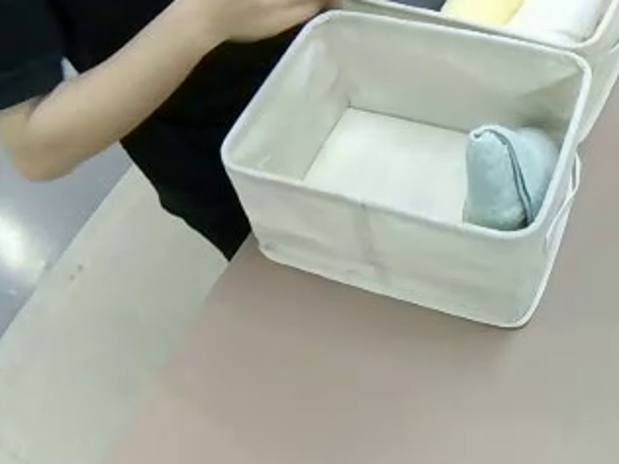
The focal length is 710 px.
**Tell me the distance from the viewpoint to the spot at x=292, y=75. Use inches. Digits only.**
26.9

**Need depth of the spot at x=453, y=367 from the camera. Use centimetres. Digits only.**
60.3

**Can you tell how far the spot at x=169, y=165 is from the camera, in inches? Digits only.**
35.4

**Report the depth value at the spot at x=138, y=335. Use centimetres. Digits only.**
173.5

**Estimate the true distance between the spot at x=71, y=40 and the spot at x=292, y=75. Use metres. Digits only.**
0.231

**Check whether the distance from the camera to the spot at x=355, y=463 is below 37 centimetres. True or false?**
false

